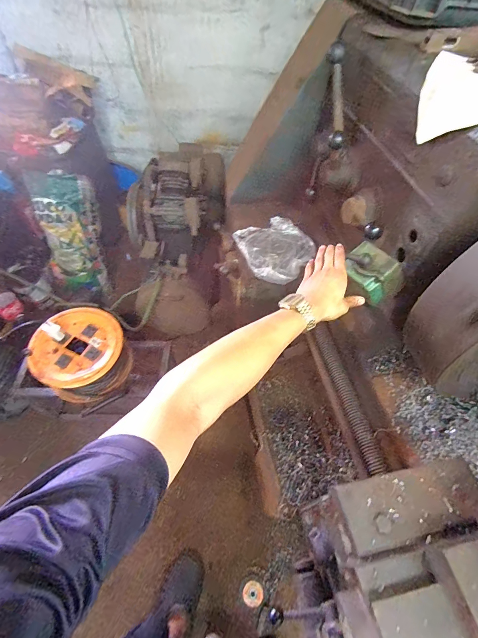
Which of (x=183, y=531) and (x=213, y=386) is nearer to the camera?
(x=213, y=386)

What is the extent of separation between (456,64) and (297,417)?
900 millimetres

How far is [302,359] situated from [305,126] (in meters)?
0.711

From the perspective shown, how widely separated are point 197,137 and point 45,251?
996 millimetres

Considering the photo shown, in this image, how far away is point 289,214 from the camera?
971 millimetres

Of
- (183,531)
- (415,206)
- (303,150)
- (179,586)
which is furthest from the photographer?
(183,531)

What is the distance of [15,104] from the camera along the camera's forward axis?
122.6 cm

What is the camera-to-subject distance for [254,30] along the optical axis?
142.0 cm

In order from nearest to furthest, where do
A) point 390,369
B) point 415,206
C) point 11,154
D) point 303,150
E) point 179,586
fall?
point 415,206
point 390,369
point 303,150
point 179,586
point 11,154

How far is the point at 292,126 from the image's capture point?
0.887m

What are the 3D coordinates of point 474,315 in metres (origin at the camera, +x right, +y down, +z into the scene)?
(0.298, -0.004, 0.402)

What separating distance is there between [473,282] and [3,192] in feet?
5.774

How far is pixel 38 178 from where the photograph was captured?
136.4cm

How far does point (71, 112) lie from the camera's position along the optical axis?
1.434m

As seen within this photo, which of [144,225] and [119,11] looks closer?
[144,225]

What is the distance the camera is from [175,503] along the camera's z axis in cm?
123.1

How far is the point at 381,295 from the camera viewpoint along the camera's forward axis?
1.978ft

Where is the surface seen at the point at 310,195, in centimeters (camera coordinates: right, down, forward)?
(19.2, -33.3, 85.8)

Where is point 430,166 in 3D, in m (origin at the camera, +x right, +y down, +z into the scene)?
(0.327, -0.261, 0.542)

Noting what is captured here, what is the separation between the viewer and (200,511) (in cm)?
122.1

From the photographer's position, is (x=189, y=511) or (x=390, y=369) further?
(x=189, y=511)

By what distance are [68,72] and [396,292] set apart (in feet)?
5.371

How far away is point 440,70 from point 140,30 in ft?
4.787
